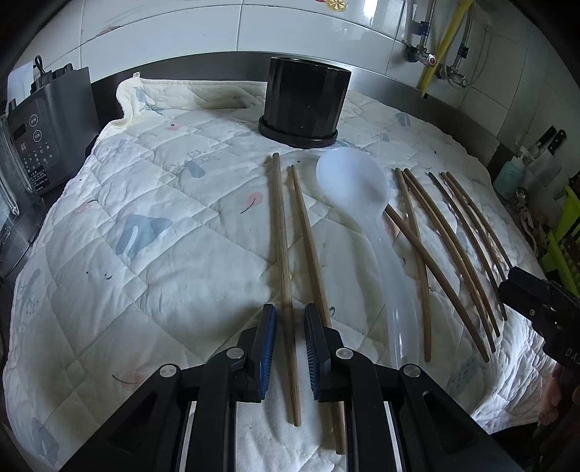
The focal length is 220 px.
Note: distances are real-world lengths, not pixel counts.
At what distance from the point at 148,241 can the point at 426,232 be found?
9.79 inches

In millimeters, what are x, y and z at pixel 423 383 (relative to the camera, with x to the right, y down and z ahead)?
(45, 44, 56)

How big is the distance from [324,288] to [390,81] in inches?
19.95

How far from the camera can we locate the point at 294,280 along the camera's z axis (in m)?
0.142

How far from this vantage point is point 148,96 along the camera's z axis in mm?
265

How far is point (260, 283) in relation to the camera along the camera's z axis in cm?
13.8

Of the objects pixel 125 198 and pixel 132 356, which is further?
pixel 125 198

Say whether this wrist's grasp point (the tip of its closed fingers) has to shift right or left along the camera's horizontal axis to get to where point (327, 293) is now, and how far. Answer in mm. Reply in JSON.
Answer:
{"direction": "right", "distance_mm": 24}

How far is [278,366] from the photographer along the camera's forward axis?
10.9 centimetres

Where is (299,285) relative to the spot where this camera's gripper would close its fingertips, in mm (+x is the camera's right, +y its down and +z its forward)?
(6, -14, 10)

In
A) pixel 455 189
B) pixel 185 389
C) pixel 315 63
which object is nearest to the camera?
pixel 185 389

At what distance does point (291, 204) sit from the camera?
0.612 feet

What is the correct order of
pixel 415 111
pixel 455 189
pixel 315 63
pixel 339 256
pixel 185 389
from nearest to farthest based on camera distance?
1. pixel 185 389
2. pixel 339 256
3. pixel 315 63
4. pixel 455 189
5. pixel 415 111

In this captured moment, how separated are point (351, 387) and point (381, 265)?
115 mm

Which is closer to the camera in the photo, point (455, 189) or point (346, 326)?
point (346, 326)

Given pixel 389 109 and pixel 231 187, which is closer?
pixel 231 187

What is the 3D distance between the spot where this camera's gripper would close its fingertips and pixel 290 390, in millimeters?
48

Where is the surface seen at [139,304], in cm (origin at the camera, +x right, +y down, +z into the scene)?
(-9.5, 3.3, 11.4)

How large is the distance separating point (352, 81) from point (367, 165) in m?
0.304

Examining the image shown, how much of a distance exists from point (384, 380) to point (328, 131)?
28.4 centimetres

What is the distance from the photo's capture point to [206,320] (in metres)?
0.118

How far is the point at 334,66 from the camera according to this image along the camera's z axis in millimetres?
232

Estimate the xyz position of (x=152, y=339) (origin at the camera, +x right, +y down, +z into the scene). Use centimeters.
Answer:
(-8.0, 5.0, 10.4)

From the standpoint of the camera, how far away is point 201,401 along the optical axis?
52mm

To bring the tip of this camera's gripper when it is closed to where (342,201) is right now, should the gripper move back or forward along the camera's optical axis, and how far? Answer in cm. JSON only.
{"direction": "forward", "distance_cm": 6.3}

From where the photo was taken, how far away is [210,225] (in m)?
0.160

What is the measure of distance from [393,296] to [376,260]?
0.033 meters
